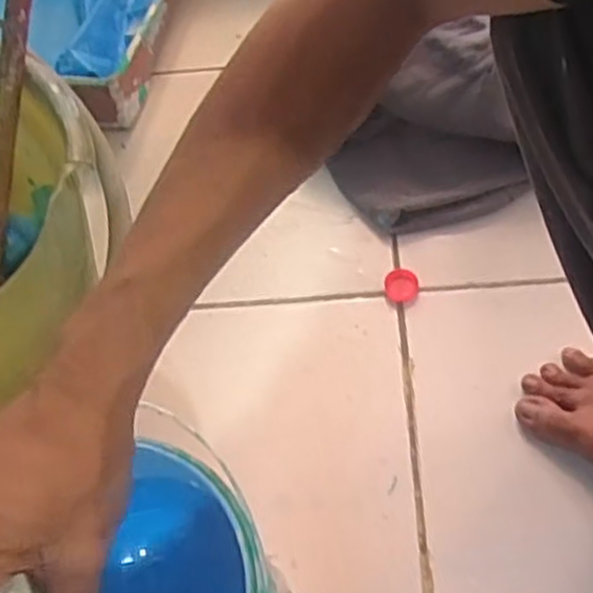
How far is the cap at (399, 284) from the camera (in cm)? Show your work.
Edges: (401, 268), (401, 305)
Real size ~ 3.4 cm
Size in pixels = 305 - 268 = 37 px
Focal length ~ 760 px
Depth = focal length * real size / size in pixels = 760 * 3.4 / 37 = 69.8 cm
